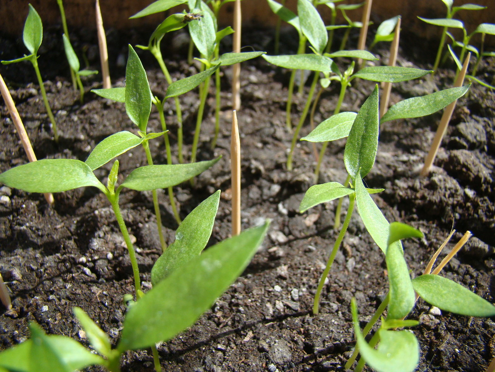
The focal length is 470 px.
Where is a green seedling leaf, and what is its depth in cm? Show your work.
Position in the image: (188, 290)
Endpoints: (118, 348), (268, 225)
Size in pixels = sqrt((268 - 118)**2 + (348 - 225)**2) = 194 px
True size ~ 3.8 cm
Depth = focal length * true size / size in pixels = 470 * 3.8 / 194 = 9.2 cm
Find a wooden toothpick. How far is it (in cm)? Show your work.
Position in the image: (235, 175)
Endpoints: (234, 110), (236, 234)
Size in pixels = sqrt((236 - 234)**2 + (234 - 110)**2) = 124 px
True size ~ 4.0 cm
Depth = focal length * true size / size in pixels = 470 * 4.0 / 124 = 15.2 cm
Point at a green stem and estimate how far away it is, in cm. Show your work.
Position in the image: (333, 254)
Endpoints: (313, 313), (353, 194)
Size in pixels = sqrt((353 - 313)**2 + (313 - 194)**2) = 126 px
True size ~ 3.8 cm
Depth = focal length * true size / size in pixels = 470 * 3.8 / 126 = 14.2 cm
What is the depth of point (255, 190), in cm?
20.7
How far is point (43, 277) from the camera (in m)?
0.158
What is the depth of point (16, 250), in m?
0.166
